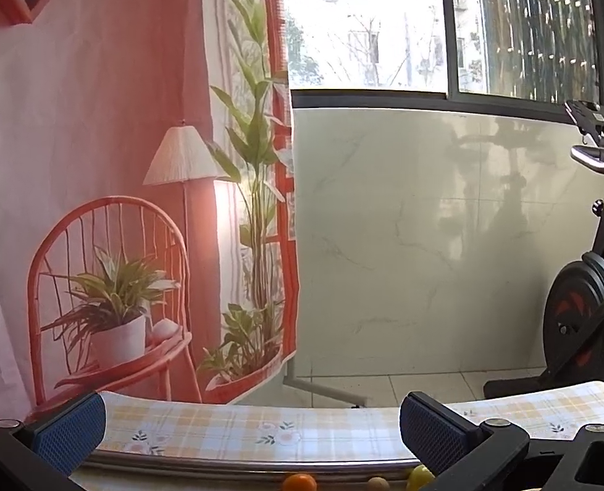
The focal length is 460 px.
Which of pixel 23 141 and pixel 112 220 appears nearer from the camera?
pixel 23 141

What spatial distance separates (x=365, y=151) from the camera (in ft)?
5.012

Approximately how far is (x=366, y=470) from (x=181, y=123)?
76.8cm

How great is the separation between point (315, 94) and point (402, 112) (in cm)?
31.0

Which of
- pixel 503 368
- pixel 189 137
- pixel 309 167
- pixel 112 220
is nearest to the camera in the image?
pixel 112 220

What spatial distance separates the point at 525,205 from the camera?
5.231 ft

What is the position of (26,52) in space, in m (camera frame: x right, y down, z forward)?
(-0.434, -0.329, 0.610)

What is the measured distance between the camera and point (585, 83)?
1.630 m

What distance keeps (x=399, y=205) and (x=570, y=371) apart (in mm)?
822

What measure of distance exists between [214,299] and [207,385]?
22.5 centimetres

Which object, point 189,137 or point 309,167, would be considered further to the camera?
point 309,167

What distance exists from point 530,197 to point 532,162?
0.439 feet

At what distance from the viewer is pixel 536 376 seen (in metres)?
1.534

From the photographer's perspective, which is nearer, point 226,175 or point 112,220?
point 112,220

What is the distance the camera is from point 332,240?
157.9 centimetres

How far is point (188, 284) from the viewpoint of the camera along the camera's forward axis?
1023mm

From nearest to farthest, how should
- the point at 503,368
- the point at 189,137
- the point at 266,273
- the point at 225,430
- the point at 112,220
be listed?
the point at 225,430
the point at 112,220
the point at 189,137
the point at 266,273
the point at 503,368

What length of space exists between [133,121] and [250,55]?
1.468ft

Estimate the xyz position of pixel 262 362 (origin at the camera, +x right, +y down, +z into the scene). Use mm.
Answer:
(-113, 337, 1307)

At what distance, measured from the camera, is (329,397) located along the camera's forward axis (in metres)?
1.517

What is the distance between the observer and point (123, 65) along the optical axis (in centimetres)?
79.4

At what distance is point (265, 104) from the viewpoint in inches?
48.22

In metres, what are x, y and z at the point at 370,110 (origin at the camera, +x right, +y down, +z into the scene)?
(0.236, -0.452, 1.502)
